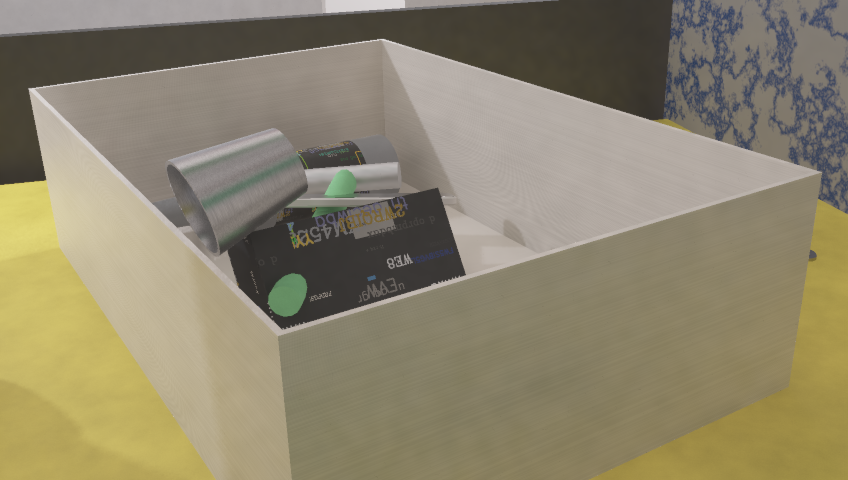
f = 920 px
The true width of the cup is 6 centimetres.
